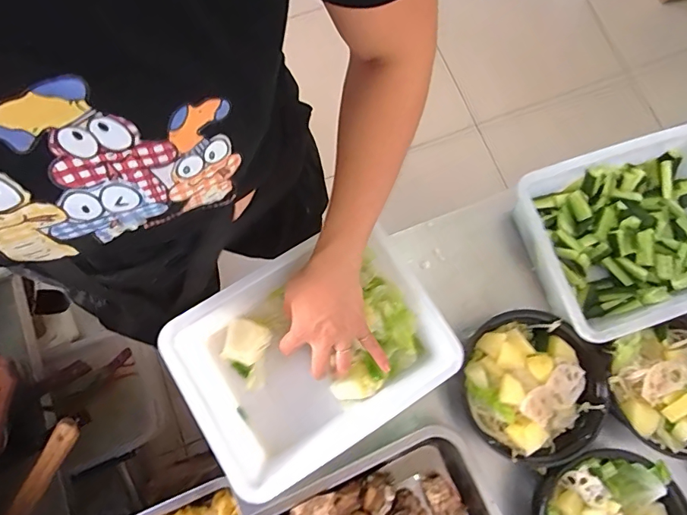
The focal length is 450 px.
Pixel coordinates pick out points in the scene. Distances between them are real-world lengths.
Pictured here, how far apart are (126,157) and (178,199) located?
0.151 ft

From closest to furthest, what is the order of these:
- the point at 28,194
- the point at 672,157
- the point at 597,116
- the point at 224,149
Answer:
the point at 28,194 → the point at 224,149 → the point at 672,157 → the point at 597,116

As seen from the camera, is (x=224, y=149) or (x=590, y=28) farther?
(x=590, y=28)

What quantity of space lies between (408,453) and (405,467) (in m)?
0.018

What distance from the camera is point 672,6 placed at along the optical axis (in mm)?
1744

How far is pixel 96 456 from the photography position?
1.040m

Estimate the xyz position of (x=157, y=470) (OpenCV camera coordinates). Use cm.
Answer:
(-49.2, 56.2, 117.9)

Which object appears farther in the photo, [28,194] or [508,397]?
[508,397]

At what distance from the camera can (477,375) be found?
522mm

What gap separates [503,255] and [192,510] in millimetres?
532

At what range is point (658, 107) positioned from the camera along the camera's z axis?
164.8 centimetres

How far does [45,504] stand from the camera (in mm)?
817

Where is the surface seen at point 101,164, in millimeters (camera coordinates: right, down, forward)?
(-119, -46, 216)

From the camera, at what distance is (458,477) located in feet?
1.730

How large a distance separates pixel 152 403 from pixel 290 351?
0.765m

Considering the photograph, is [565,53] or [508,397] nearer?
[508,397]

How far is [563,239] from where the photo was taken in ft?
1.841

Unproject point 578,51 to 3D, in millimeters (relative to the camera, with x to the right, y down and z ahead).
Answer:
(919, -811, 1762)

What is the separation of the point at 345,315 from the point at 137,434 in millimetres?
859

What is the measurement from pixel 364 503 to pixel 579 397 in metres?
0.275

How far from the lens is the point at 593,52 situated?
1.720 m

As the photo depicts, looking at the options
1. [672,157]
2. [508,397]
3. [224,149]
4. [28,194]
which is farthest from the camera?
[672,157]

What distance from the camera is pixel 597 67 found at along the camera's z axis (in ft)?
5.614
